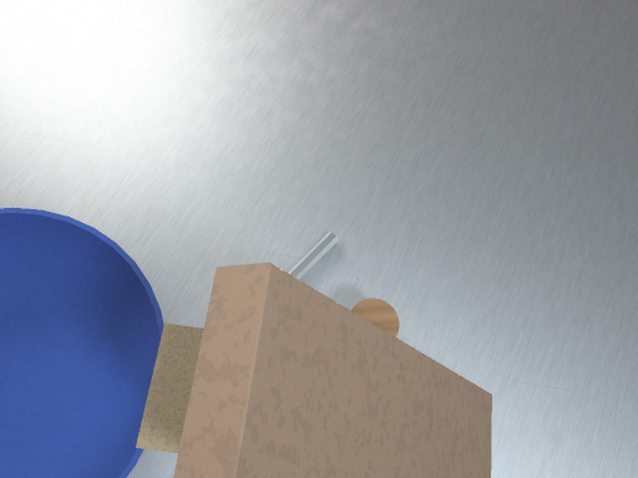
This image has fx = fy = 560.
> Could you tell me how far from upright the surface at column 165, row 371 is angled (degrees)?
About 90°.
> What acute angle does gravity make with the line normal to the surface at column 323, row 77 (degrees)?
About 0°.
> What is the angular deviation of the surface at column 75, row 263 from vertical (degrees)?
About 46°.
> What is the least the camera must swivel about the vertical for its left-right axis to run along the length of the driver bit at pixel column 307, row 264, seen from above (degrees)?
About 47°.
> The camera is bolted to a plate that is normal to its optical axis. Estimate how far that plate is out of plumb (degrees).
About 68°.
